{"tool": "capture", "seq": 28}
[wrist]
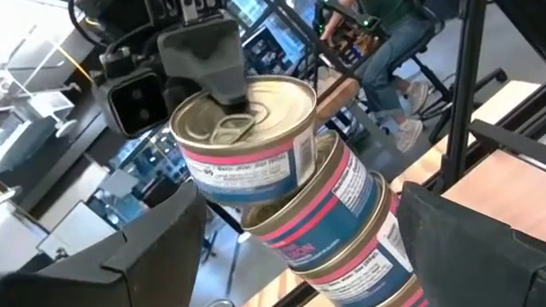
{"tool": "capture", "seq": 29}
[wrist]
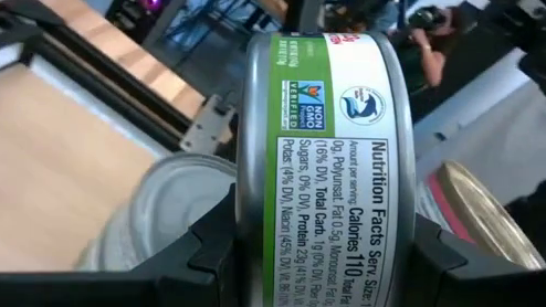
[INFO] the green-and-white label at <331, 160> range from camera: 69 mm
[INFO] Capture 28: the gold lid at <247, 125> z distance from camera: 193 mm
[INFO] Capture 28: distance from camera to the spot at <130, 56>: 290 mm
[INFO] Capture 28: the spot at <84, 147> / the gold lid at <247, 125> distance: 4406 mm
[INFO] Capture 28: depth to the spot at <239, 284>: 3028 mm
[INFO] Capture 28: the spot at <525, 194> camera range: 242 mm
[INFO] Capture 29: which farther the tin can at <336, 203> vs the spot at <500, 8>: the spot at <500, 8>
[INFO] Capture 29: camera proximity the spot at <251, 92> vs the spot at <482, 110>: the spot at <251, 92>
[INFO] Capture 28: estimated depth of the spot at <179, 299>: 84 mm
